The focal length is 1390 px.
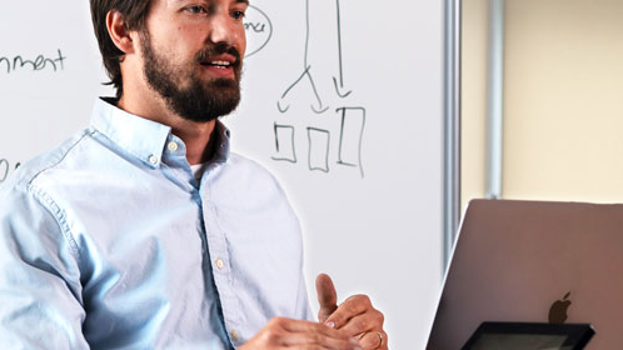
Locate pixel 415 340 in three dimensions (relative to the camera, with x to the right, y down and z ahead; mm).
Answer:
(218, 346, 2882)

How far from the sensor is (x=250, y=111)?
281cm

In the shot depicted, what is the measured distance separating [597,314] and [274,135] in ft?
5.31

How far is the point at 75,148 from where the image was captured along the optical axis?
72.0 inches

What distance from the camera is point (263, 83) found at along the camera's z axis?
2.82 m

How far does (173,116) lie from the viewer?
1.95m

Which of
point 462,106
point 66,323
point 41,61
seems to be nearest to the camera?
point 66,323

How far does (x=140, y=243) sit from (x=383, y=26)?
1259 millimetres

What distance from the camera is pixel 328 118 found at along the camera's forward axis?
9.34ft

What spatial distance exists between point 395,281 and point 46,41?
83 centimetres

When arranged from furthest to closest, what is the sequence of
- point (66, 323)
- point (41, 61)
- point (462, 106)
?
point (462, 106) > point (41, 61) > point (66, 323)

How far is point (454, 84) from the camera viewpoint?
2.94m

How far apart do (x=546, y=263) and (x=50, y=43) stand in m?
1.61

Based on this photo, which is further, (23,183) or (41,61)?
(41,61)

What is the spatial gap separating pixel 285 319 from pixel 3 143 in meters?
1.44

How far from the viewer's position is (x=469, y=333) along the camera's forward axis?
1259 millimetres

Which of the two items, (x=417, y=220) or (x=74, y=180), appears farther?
(x=417, y=220)

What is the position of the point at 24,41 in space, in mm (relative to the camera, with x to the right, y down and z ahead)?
(-527, -244, 2641)

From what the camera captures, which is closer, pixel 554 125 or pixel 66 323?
pixel 66 323

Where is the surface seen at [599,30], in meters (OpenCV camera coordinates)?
(0.73, -0.37, 3.49)

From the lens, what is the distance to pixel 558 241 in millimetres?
1242

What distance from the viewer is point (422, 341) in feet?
9.39

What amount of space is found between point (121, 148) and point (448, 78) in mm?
1223
